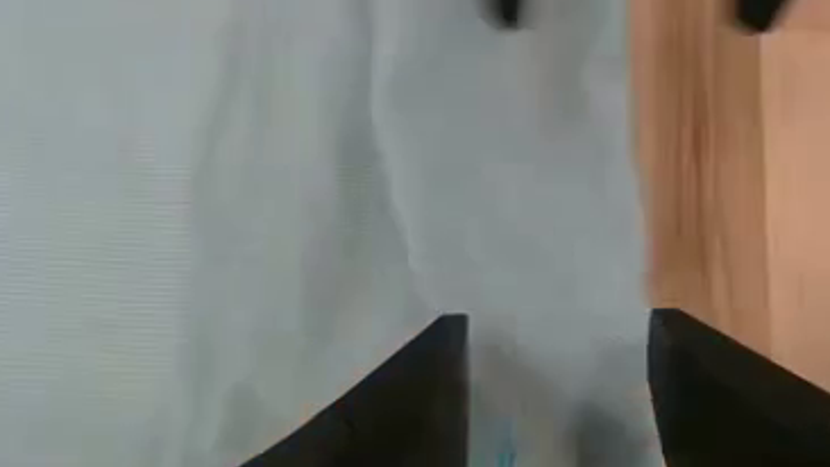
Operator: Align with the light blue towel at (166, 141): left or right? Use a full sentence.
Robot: Relative to the gripper, the light blue towel is on the left.
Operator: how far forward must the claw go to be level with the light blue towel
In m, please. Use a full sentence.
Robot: Along the tool axis, the light blue towel sits beyond the tool tip by 0.07m.
